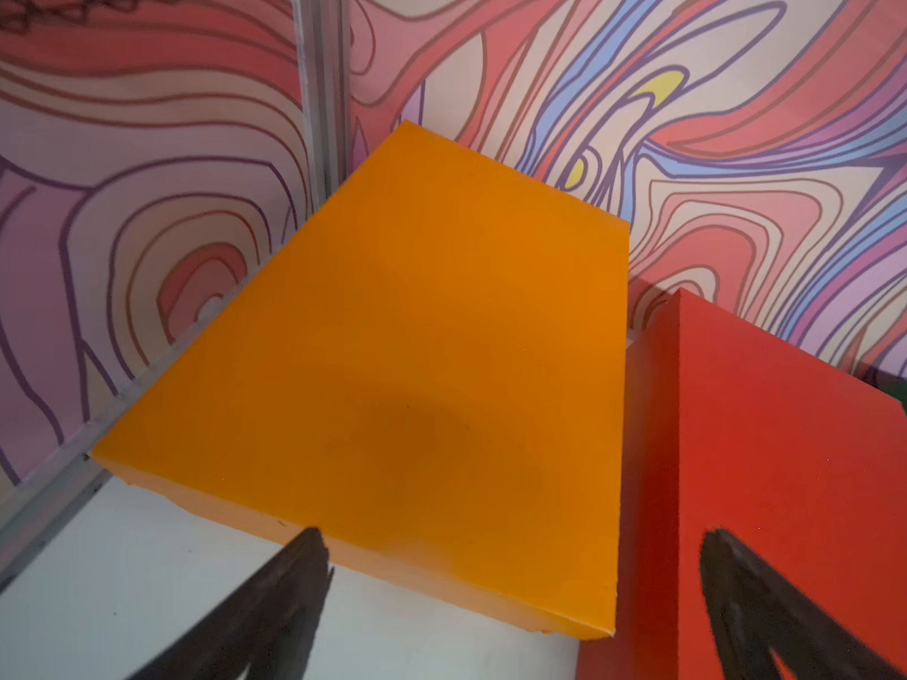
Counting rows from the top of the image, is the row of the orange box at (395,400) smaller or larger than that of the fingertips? The row number is smaller for the orange box at (395,400).
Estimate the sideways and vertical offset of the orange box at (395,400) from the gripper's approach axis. Move the gripper 6.4cm left and 4.0cm down.
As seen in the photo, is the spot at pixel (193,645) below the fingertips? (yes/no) Yes.
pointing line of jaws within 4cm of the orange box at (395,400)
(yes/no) No.
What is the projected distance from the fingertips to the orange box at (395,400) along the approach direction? Looks like 11.4cm.
